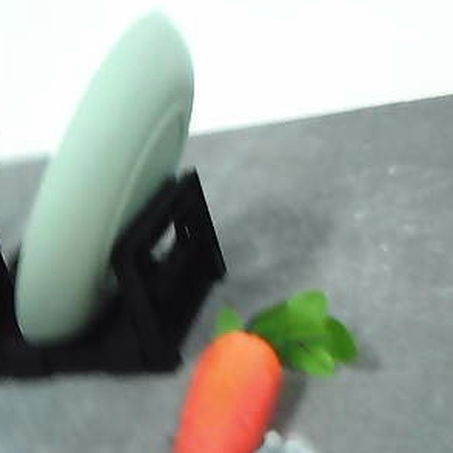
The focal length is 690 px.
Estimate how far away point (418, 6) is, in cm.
68.4
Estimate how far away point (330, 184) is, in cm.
59.3
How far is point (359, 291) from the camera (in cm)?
43.4
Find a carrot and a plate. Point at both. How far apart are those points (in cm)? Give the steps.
Carrot: pixel (233, 393), depth ≈ 31.9 cm
Plate: pixel (124, 140), depth ≈ 33.3 cm
Offset in the image plane ≈ 13.1 cm
Depth offset = 33.3 − 31.9 = 1.4 cm
Total distance = √(offset in the image plane² + depth offset²) = √(13.1² + 1.4²) = 13.2 cm
